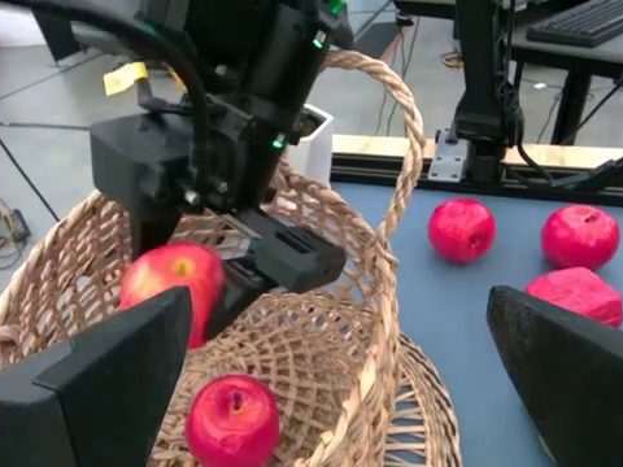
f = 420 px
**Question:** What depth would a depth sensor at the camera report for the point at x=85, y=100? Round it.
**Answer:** 398 centimetres

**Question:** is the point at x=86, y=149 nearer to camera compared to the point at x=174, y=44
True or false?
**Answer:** false

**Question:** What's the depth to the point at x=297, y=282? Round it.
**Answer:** 21 centimetres

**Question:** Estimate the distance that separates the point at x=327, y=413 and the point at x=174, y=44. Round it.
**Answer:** 34 centimetres

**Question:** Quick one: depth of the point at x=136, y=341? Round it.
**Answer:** 8 centimetres

